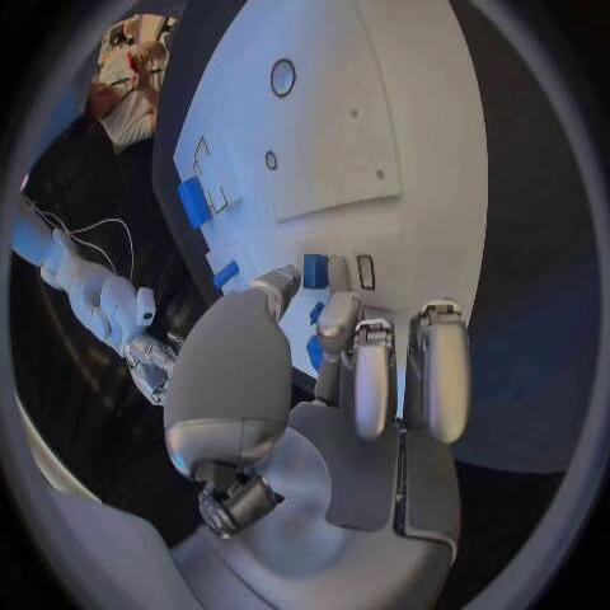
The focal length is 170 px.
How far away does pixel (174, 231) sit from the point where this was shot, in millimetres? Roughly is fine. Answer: 473
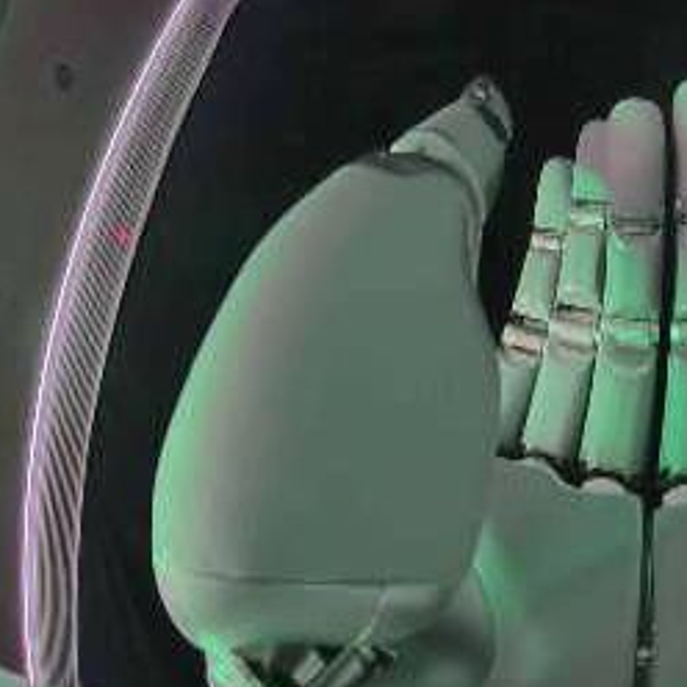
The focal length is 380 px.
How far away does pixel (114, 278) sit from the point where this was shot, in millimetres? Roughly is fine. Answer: 1228
